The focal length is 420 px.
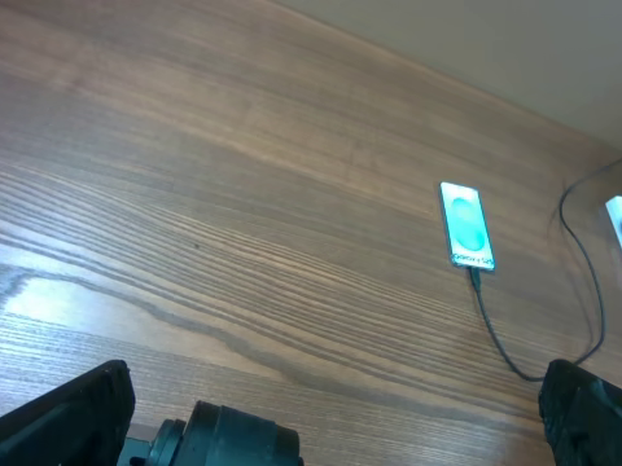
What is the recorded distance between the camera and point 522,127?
31.40 inches

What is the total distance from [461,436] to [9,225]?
510 mm

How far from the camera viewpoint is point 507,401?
0.477m

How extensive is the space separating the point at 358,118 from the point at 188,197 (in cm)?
30.7

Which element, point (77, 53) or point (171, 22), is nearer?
point (77, 53)

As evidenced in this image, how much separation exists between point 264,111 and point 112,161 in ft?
0.719

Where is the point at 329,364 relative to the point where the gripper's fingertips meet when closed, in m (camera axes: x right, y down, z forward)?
(0.015, 0.105, 0.348)

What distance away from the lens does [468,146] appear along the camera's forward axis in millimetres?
712

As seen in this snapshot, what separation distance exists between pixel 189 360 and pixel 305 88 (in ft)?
1.471

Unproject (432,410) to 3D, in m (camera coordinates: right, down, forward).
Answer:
(0.132, 0.194, 0.446)

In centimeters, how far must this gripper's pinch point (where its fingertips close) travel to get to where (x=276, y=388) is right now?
34.5

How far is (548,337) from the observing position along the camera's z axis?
543mm

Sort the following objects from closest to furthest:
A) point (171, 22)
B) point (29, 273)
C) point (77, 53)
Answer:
point (29, 273) → point (77, 53) → point (171, 22)

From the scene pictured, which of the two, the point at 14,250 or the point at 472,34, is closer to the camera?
the point at 14,250

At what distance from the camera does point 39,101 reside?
1.687 feet

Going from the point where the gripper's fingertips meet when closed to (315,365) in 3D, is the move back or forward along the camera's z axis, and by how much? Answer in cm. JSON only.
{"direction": "forward", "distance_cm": 34.4}

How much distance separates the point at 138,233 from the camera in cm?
46.1

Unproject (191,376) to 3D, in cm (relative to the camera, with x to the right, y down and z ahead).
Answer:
(-11.2, 13.5, 40.2)

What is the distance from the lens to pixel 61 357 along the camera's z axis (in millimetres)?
381

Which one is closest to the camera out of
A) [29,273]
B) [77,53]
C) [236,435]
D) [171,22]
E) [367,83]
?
[236,435]

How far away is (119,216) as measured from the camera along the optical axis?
1.527ft

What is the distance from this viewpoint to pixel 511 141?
2.489 ft

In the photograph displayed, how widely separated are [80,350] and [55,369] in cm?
2.4

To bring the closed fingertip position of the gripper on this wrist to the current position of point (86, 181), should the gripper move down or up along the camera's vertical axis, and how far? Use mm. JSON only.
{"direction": "up", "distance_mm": 90}

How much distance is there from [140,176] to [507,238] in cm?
51.5

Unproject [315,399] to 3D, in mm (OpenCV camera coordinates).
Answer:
(5, 167, 421)
